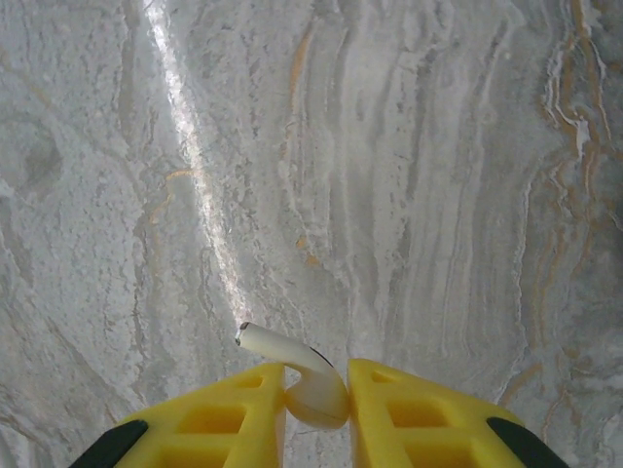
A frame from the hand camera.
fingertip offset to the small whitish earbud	Left: 0 millimetres, down: 1 millimetre, back: 5 millimetres
